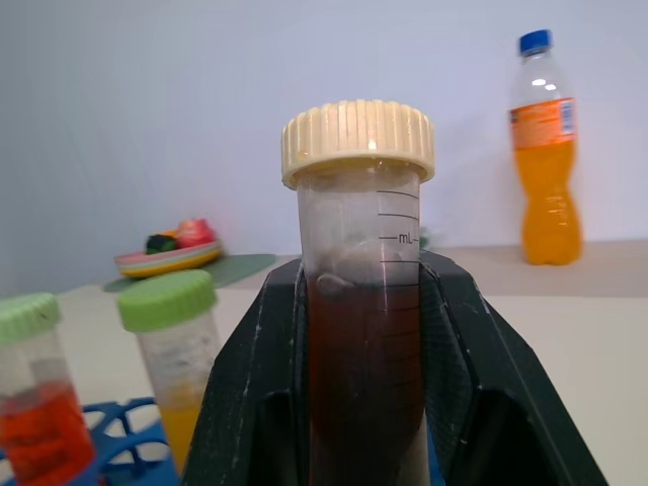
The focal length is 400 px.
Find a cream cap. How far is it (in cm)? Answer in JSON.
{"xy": [375, 129], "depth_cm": 7.6}
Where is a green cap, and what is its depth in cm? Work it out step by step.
Location: (169, 299)
Edges: (121, 313), (213, 288)
Size in pixels = sqrt((213 - 121)^2 + (313 - 288)^2) = 95 px
Real size ≈ 3.4 cm
Depth = focal length * real size / size in pixels = 400 * 3.4 / 95 = 14.3 cm
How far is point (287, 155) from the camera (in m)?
0.084
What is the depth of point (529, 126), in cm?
42.0
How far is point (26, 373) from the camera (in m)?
0.156
